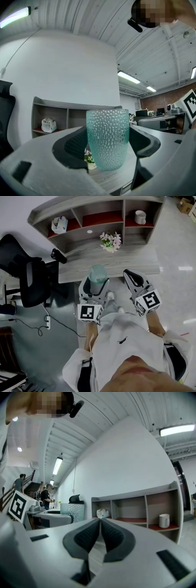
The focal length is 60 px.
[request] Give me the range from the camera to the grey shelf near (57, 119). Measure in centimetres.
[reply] 50.1cm.
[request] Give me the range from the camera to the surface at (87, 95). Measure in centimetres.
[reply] 67.9cm.
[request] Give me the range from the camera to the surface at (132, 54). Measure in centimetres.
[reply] 138.6cm.
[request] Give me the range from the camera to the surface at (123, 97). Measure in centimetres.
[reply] 443.2cm.
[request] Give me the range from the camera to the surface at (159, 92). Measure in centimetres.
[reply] 327.9cm.
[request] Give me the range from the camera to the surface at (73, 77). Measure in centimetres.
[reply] 66.4cm.
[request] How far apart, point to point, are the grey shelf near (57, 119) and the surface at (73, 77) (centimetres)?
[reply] 47.7cm.
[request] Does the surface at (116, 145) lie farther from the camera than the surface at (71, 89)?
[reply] No.
